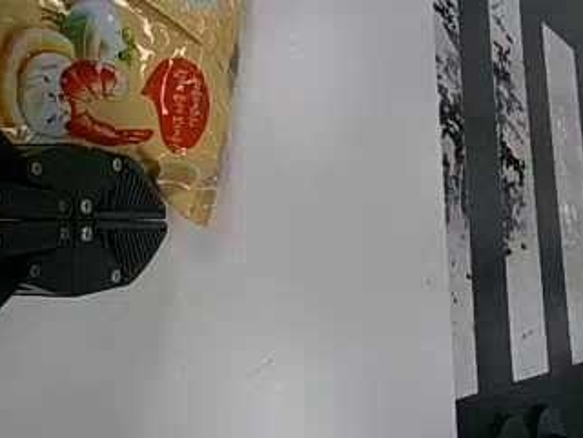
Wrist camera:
I need to know which is nearer the camera, the spot at column 150, row 287 or the spot at column 494, row 145.
Answer: the spot at column 150, row 287
I need to know which is nearer the camera, the spot at column 332, row 260 or the spot at column 257, row 311.
Answer: the spot at column 257, row 311
I need to know which is nearer the camera, the spot at column 460, row 161 or the spot at column 290, row 218.
Answer: the spot at column 290, row 218
Camera distance of the spot at column 179, row 198? No need to be exact.
Answer: 22 cm
